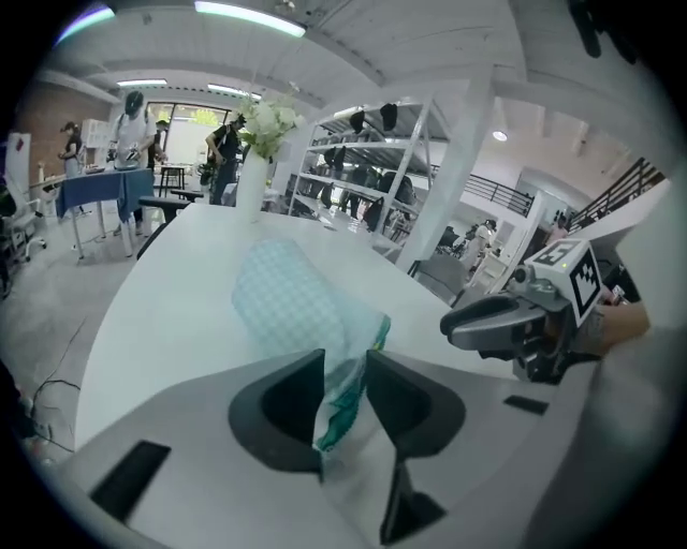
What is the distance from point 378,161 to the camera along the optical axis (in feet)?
5.41

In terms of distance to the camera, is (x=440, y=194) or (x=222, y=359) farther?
(x=440, y=194)

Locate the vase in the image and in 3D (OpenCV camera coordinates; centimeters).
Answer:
(249, 183), at (-24.3, -22.5, 34.1)

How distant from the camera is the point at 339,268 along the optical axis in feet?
1.15

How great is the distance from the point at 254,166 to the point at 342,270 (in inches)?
13.29

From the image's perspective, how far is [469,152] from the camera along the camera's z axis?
1005mm

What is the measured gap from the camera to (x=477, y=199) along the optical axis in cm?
509.0

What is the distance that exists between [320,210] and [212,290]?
188.8 centimetres

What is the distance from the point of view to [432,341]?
9.18 inches

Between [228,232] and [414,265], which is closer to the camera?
[228,232]

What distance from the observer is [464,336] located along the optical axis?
0.443 feet

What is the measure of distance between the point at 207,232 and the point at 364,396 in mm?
402

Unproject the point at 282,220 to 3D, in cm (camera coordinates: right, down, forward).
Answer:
(-22.1, -18.4, 52.5)

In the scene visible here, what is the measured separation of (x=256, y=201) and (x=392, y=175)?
1317 millimetres

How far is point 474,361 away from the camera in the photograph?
0.21m

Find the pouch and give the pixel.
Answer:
[295, 306]

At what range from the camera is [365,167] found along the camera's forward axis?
4.862 feet

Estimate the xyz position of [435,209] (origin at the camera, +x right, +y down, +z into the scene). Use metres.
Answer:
(0.794, -0.575, 1.296)

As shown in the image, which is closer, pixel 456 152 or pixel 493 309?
pixel 493 309
